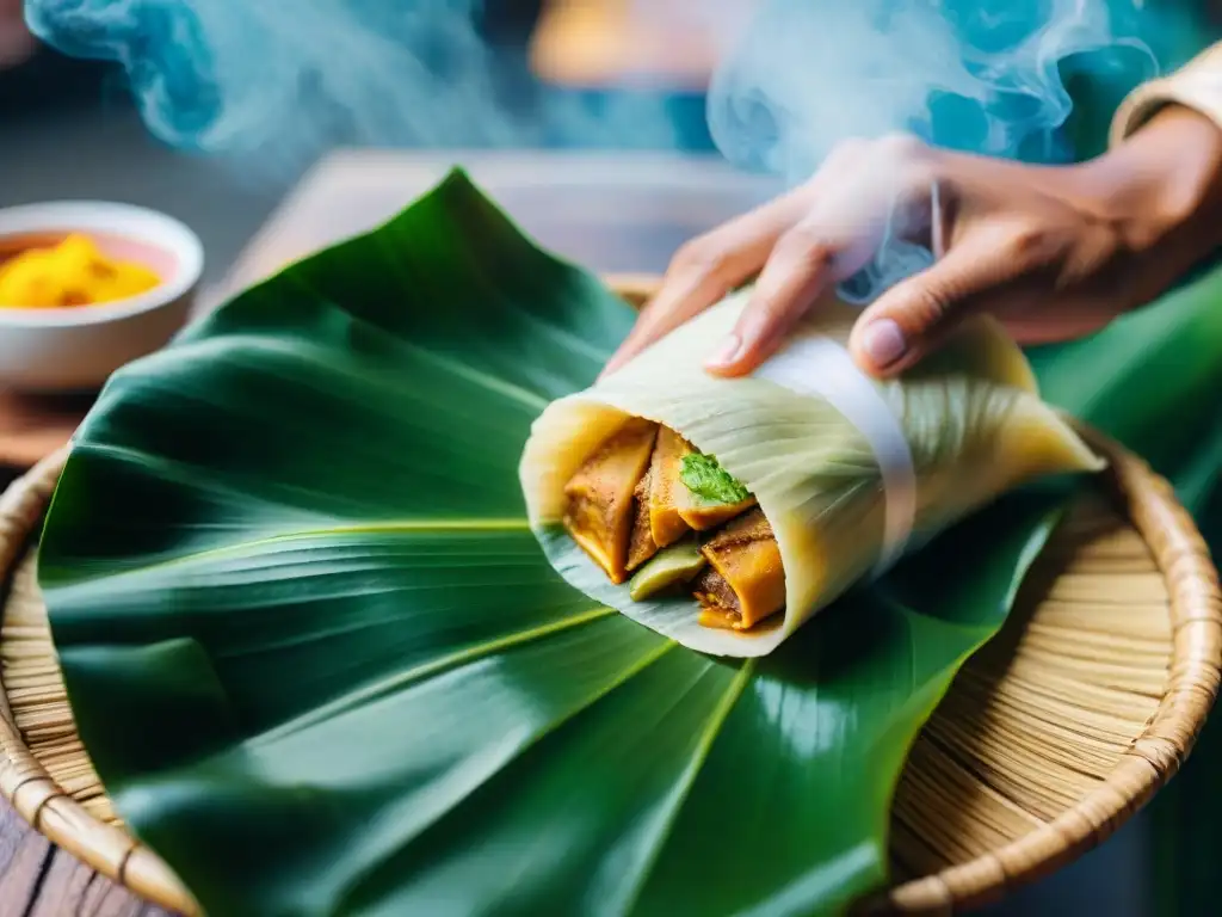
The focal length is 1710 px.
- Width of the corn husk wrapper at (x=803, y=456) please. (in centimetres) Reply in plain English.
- The corn husk wrapper at (x=803, y=456) measures 9.4 centimetres across.
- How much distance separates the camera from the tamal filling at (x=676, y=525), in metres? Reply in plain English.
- The tamal filling at (x=676, y=525) is at a depth of 0.495 metres.
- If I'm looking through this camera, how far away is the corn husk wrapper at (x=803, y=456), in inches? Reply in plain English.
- Looking through the camera, the corn husk wrapper at (x=803, y=456) is about 18.8 inches away.
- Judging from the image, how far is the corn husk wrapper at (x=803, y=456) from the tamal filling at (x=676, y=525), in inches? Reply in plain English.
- The vector from the corn husk wrapper at (x=803, y=456) to the tamal filling at (x=676, y=525) has a length of 1.7 inches.
